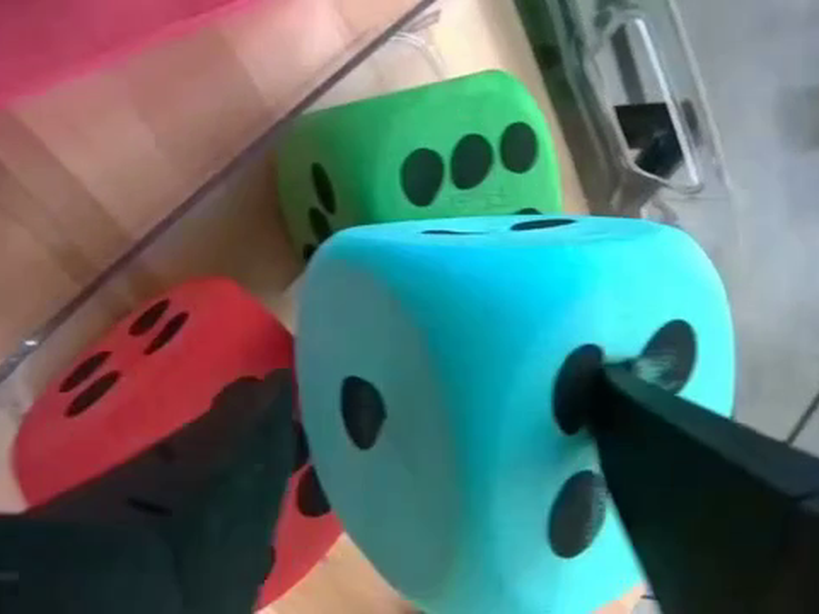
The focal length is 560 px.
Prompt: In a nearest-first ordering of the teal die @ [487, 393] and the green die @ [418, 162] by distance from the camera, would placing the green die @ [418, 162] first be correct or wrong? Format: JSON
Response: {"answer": "wrong"}

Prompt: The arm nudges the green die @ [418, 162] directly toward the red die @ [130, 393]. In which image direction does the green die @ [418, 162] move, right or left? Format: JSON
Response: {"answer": "left"}

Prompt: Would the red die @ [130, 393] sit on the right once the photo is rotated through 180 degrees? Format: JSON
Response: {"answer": "yes"}

